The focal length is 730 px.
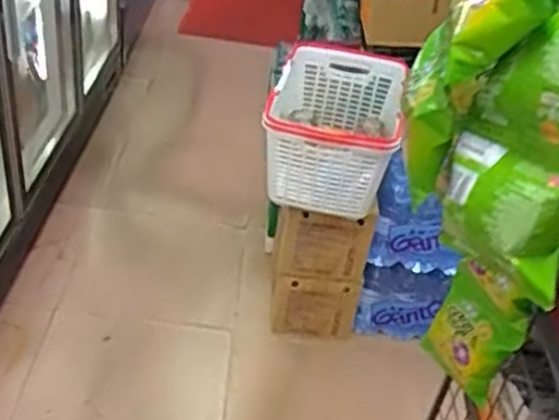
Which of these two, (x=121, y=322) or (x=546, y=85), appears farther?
(x=121, y=322)

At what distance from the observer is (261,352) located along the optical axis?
6.326ft

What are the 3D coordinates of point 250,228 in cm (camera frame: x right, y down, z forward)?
(-9.3, 6.2, 234.3)

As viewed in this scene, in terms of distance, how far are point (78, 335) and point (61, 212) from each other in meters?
0.547

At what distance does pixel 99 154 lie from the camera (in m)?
2.555

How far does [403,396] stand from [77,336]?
0.849 metres

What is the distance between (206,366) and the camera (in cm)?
186.4

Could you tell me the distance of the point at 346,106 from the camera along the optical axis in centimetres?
198.4

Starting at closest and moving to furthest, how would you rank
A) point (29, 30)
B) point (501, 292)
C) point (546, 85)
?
point (546, 85) < point (501, 292) < point (29, 30)

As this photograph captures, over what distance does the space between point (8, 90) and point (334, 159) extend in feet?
2.866

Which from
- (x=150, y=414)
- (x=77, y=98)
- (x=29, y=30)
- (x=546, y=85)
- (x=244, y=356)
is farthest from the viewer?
(x=77, y=98)

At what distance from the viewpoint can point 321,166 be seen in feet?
5.555

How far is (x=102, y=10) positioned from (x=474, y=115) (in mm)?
2389

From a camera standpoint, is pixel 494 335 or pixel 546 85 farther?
pixel 494 335

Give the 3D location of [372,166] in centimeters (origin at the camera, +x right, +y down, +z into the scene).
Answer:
(20.7, -9.6, 166.3)

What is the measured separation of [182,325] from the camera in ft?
6.492

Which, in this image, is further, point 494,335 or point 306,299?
point 306,299

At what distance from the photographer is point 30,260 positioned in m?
2.026

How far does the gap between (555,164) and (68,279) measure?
5.570 ft

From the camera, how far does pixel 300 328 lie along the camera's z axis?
77.92 inches

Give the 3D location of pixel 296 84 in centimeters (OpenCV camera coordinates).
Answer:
(4.2, -32.7, 195.8)

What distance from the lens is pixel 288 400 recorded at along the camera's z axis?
5.951 feet

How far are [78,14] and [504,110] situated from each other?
7.466ft
